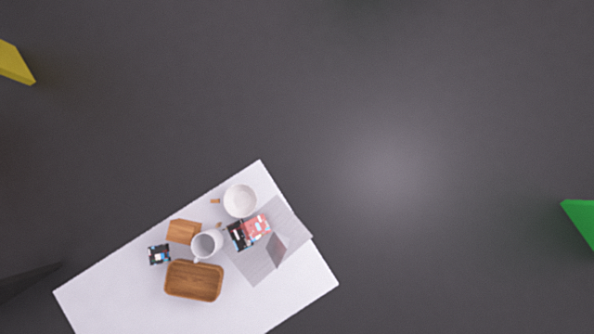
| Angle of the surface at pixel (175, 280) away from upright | 89° |
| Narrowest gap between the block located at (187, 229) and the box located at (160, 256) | 3.4 cm |
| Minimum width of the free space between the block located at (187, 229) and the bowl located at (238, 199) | 11.2 cm |
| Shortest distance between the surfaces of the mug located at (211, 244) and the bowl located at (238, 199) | 8.3 cm |
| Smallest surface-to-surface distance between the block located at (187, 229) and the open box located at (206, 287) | 7.2 cm |
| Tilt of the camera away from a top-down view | 4° |
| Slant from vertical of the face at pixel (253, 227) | 53° |
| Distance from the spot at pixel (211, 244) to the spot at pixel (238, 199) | 19.5 cm |
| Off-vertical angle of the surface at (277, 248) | 19° |
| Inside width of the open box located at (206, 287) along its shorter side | 11.5 cm |
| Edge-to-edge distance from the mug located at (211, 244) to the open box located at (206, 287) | 1.1 cm |
